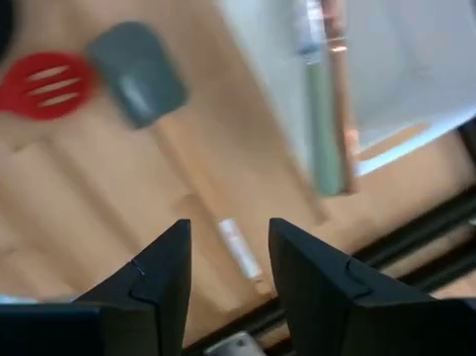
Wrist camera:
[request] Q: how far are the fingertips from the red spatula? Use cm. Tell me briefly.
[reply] That's about 25.8 centimetres.
